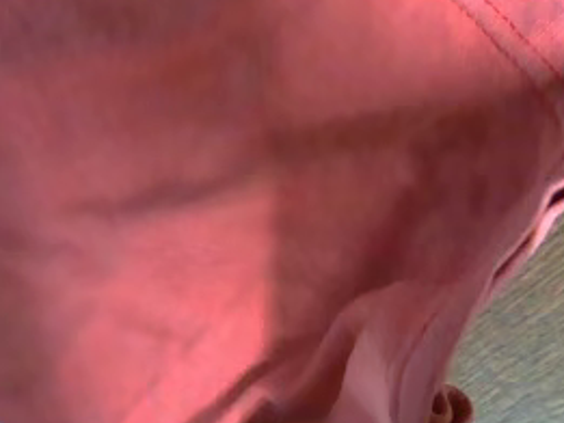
- Which is nearest the camera out of the spot at pixel [385, 108] and the spot at pixel [122, 121]?
= spot at pixel [385, 108]
- Is the spot at pixel [5, 335] or the spot at pixel [441, 20] the nearer one?
= spot at pixel [441, 20]
- Range to the spot at pixel [549, 350], in m?
= 0.189
- depth check: the spot at pixel [448, 193] beyond the spot at pixel [361, 314]?
= No.
